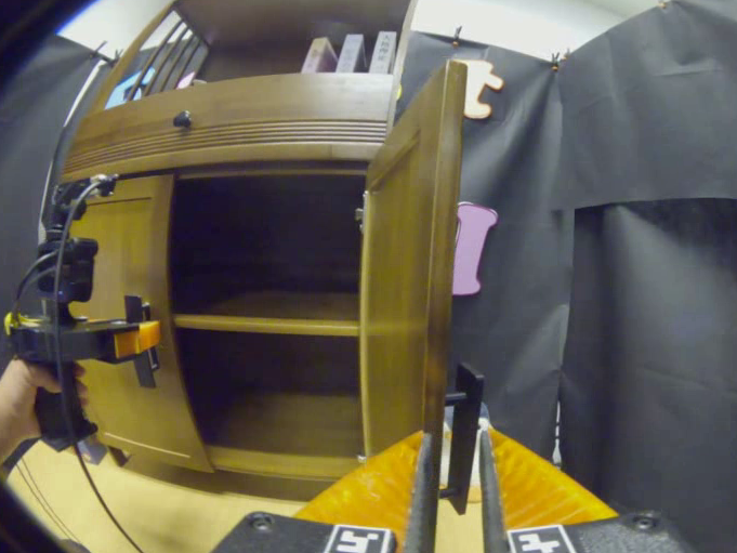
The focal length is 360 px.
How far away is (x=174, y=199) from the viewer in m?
0.425

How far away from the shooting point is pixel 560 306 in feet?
3.455

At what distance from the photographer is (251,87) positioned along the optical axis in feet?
1.322

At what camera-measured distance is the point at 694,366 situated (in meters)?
0.420

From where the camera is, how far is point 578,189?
842mm

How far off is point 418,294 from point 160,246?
1.341 ft

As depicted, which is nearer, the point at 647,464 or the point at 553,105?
the point at 647,464

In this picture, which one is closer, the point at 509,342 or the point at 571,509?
the point at 571,509

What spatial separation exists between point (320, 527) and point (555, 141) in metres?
1.315

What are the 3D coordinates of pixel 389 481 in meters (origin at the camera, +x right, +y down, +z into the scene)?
(0.003, 0.078, 0.099)

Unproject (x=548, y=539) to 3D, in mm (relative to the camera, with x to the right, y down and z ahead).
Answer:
(36, 69, 49)

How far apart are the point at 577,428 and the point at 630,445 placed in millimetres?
331

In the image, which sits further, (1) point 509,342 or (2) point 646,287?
(1) point 509,342

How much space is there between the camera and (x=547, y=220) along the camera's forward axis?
1.040 metres

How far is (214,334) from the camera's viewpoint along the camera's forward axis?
804mm

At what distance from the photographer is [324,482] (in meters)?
0.544

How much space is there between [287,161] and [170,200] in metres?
0.177

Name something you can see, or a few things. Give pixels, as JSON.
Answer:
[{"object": "pale wooden floor", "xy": [161, 530]}]
